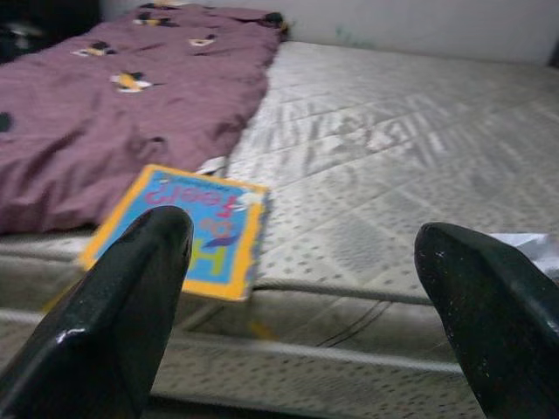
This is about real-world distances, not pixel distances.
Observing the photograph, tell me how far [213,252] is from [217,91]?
0.486 metres

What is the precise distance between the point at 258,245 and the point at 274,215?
68 millimetres

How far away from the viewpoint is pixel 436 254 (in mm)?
88

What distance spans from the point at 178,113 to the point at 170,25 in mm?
773

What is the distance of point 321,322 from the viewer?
1.155 ft

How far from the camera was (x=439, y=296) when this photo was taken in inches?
3.39

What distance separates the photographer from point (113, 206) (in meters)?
0.394

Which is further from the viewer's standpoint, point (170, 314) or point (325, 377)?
point (325, 377)

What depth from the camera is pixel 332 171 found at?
548 millimetres

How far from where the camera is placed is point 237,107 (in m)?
0.671

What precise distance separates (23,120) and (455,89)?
1.034 metres

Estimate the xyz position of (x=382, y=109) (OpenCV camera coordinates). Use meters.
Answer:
(0.230, -0.230, 0.805)

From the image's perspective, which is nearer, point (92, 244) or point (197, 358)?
point (92, 244)

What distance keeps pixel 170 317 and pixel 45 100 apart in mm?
706

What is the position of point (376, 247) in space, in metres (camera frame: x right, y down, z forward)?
(0.109, 0.042, 0.409)

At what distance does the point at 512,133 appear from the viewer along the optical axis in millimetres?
756

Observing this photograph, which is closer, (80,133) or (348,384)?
(348,384)

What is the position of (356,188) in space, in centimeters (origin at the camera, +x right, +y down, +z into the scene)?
(11.0, -3.3, 51.4)

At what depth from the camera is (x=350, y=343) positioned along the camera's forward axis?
356 mm

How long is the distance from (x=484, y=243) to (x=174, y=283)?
72 millimetres

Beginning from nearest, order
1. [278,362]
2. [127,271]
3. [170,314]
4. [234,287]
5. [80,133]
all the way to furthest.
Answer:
[127,271] < [170,314] < [234,287] < [278,362] < [80,133]

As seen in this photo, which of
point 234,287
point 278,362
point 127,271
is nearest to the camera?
point 127,271

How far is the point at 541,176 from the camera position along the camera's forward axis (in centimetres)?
59.9
